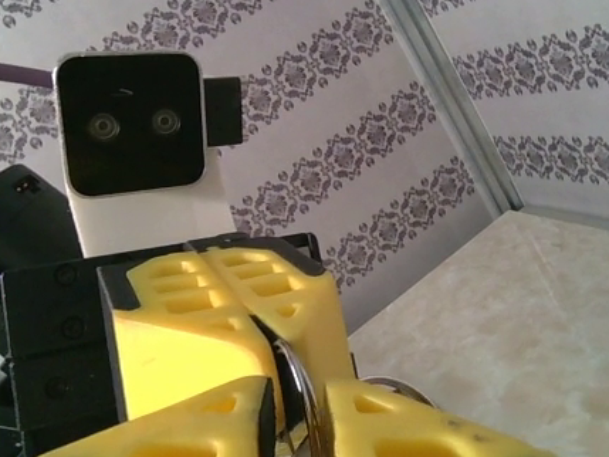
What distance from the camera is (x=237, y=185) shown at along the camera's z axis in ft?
2.500

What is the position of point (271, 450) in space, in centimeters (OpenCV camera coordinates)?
(-0.5, 3.2, 8.2)

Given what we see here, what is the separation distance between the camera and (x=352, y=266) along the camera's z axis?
2.741 ft

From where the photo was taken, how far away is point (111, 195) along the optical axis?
0.171 m

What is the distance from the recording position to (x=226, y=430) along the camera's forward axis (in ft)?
0.239

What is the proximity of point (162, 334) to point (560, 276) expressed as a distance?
2.077ft

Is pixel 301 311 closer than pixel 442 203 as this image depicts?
Yes

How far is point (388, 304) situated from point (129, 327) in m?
0.773

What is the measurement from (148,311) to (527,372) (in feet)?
1.707

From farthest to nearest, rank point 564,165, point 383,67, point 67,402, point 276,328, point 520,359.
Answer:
point 383,67 > point 564,165 > point 520,359 > point 67,402 > point 276,328

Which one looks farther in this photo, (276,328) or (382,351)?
(382,351)

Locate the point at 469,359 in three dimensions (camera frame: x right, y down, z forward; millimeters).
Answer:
(178, 141, 616)

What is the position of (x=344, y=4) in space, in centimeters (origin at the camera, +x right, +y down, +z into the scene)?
(5.6, -31.3, 76.3)

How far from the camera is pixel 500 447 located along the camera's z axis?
0.069 m

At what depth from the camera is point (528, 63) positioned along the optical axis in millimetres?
662

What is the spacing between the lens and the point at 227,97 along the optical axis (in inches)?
7.00

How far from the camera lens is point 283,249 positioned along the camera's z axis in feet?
0.517

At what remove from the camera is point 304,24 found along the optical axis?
0.752 m

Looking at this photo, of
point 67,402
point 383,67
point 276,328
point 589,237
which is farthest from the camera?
point 383,67

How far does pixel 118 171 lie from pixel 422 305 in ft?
2.082

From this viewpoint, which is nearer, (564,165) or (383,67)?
(564,165)

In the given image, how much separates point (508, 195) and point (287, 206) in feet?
1.146
